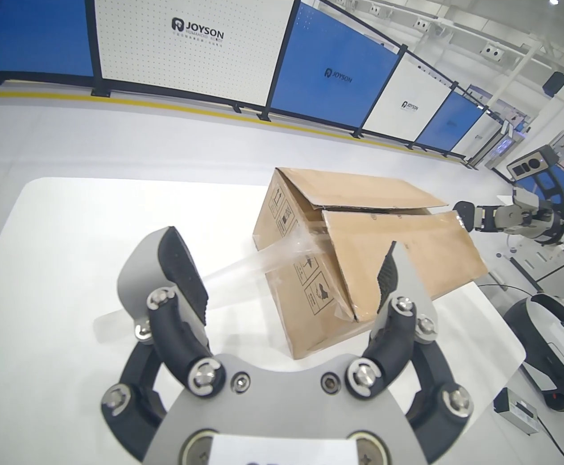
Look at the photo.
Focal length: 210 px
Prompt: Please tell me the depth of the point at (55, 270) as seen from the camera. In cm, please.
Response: about 28.2 cm

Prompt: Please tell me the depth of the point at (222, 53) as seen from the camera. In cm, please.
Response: about 183.6 cm

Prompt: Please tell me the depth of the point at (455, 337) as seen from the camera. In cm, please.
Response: about 43.3 cm

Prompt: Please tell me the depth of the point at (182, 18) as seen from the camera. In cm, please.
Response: about 156.0 cm

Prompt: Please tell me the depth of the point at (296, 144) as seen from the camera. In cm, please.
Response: about 233.0 cm

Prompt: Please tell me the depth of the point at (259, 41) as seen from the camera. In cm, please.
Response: about 186.1 cm

